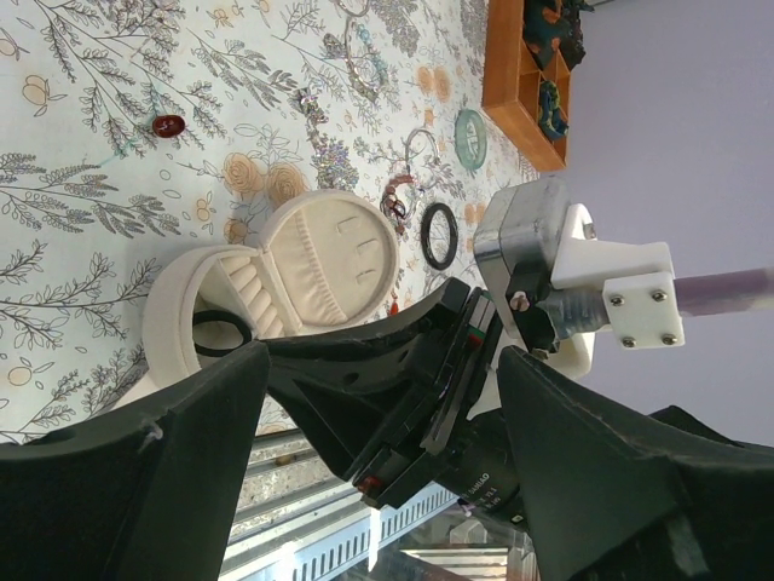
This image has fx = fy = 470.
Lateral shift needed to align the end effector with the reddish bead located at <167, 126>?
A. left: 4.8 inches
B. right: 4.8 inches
A.
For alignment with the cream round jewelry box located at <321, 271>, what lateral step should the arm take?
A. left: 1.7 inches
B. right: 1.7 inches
A.
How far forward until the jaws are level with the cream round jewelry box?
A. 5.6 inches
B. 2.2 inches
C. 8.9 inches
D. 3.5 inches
A.
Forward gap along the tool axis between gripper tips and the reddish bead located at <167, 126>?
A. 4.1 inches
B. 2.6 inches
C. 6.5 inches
C.
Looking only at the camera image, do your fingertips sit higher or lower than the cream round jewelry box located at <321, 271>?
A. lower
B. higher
A.
